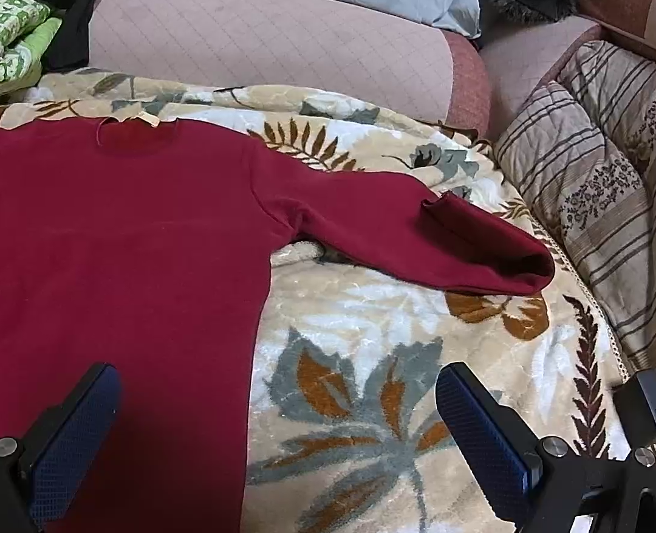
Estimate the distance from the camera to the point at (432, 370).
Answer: Its depth is about 25 cm.
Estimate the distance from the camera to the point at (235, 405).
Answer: Its depth is about 19 cm.
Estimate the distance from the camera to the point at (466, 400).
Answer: Its depth is about 9 cm.
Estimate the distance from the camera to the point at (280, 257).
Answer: Its depth is about 30 cm.
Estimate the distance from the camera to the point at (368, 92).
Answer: Its depth is about 56 cm.
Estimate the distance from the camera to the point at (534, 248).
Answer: Its depth is about 30 cm.
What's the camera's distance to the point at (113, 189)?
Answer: 30 cm from the camera.
